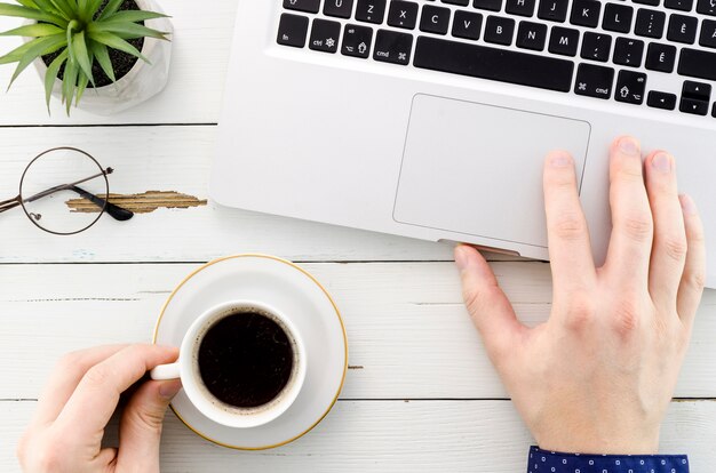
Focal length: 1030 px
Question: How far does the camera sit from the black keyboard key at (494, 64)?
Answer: 23.1in

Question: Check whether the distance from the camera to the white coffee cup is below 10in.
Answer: No

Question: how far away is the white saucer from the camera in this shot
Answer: 24.4in

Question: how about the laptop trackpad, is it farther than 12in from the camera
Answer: Yes

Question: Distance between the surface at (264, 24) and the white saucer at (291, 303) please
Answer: 6.5in

